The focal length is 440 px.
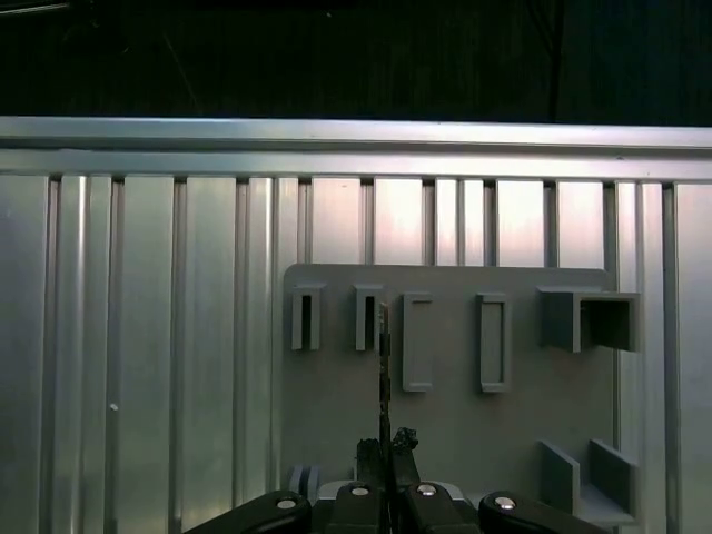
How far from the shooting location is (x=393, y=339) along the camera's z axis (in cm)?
26.9

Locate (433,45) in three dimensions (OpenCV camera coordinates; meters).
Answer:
(0.202, -0.584, 1.121)

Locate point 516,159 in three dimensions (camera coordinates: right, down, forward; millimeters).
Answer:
(105, -74, 286)

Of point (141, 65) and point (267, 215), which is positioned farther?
point (141, 65)

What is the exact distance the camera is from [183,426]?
0.273 metres

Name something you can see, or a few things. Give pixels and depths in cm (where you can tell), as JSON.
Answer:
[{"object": "grey holder plate", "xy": [446, 435], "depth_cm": 27.2}, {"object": "memory stick", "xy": [384, 356]}]

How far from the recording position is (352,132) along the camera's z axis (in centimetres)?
28.1

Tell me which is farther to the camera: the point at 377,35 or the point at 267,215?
the point at 377,35

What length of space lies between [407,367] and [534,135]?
0.558 feet

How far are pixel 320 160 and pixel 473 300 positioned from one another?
5.13 inches

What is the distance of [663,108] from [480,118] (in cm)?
48.8

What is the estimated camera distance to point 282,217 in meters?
0.279

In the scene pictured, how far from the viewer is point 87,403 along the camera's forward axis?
0.271 m

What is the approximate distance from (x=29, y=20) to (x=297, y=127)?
1.227m

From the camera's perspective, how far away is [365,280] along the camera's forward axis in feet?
0.894

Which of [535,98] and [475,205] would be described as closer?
[475,205]

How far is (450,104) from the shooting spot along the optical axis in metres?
1.109

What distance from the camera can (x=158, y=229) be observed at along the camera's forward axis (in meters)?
0.276
